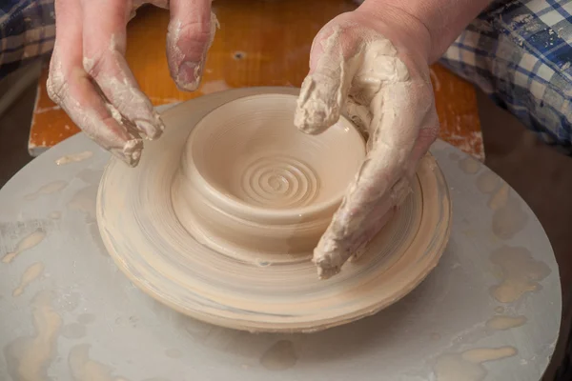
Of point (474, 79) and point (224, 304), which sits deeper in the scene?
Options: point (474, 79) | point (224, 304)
point (474, 79)
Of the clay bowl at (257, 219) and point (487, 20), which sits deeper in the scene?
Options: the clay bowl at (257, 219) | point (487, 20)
point (487, 20)
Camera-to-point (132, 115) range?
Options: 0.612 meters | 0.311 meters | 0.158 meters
0.612 meters
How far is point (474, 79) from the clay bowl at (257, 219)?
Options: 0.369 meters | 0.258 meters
0.369 meters
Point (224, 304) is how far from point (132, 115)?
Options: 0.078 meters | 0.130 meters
0.130 meters
